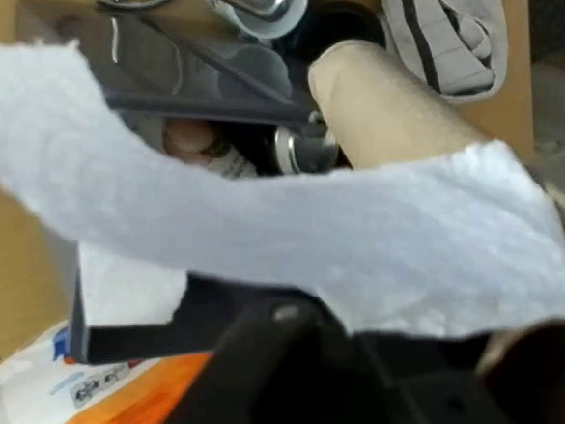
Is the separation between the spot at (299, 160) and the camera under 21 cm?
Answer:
No.
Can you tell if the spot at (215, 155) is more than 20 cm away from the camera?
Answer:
Yes.
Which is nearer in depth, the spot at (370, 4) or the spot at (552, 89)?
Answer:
The spot at (370, 4).
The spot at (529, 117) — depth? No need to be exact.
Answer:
97 cm.
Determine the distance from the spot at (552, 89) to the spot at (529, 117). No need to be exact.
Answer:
82 cm.
